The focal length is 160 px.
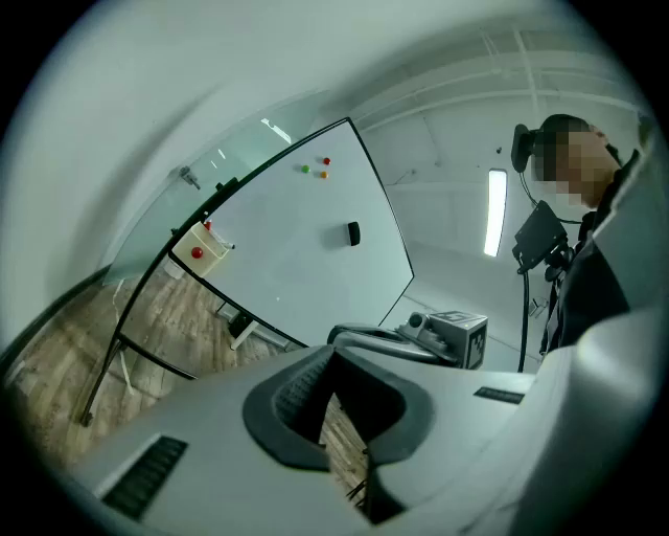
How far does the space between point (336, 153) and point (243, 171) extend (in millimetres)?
978

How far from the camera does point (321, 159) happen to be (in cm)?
54.9

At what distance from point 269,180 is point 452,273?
310.7 cm

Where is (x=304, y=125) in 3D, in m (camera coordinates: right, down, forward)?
(-0.297, -1.448, 1.280)

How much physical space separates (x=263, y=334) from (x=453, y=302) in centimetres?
297.3

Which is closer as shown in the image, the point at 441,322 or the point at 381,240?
the point at 441,322

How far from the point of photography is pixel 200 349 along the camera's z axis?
1064mm

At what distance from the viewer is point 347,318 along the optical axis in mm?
856

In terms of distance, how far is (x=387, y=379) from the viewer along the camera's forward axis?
6.2 centimetres

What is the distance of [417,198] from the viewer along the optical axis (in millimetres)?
2499

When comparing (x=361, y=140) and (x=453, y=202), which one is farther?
(x=453, y=202)

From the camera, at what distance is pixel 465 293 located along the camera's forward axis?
217.1cm

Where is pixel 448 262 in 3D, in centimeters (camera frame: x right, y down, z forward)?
(216.7, -8.4, 259.2)

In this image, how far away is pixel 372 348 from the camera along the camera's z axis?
0.398 feet

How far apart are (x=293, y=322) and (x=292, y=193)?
536mm

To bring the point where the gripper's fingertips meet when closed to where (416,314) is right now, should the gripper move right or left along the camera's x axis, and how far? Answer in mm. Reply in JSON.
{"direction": "right", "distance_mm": 101}

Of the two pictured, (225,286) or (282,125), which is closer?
(225,286)

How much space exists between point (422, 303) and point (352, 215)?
249.4cm

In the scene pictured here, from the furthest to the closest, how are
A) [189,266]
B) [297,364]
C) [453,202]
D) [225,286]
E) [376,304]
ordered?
[453,202] → [376,304] → [225,286] → [189,266] → [297,364]

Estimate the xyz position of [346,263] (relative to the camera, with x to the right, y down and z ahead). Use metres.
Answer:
(0.060, -0.016, 0.746)

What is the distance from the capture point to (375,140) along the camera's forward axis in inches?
90.36

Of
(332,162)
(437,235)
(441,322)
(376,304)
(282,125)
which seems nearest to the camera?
(441,322)

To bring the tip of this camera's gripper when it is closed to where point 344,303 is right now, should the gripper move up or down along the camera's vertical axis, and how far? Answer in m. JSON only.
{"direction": "down", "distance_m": 0.137}

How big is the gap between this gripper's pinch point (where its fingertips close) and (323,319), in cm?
68.6

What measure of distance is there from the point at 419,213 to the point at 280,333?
9.917 feet

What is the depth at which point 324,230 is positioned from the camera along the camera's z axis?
640 millimetres

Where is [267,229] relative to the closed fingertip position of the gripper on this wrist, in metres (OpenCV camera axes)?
(-0.240, -0.182, 0.407)
